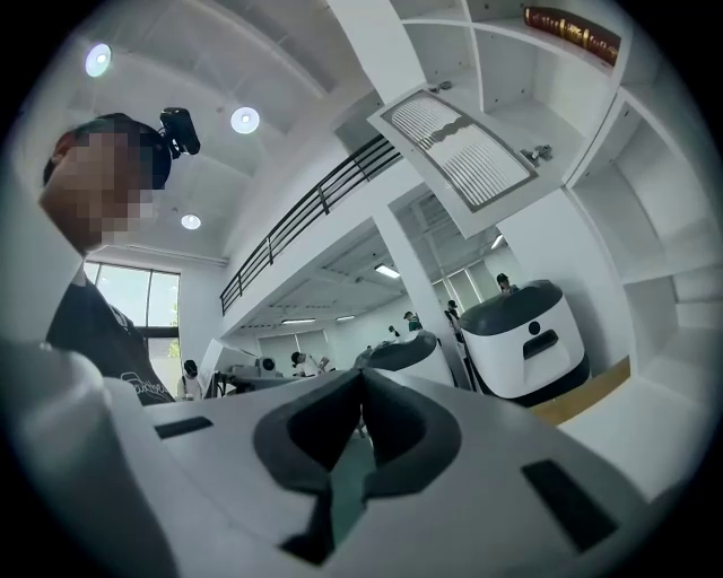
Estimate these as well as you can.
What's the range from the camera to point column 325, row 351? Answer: about 678.6 cm
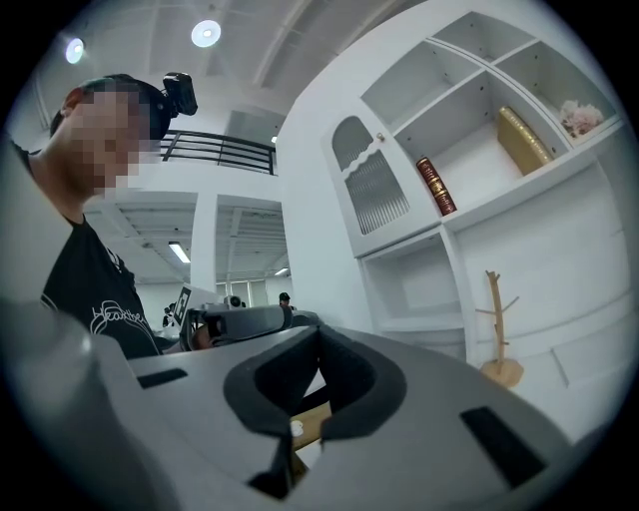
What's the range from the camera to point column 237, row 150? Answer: about 192.9 cm
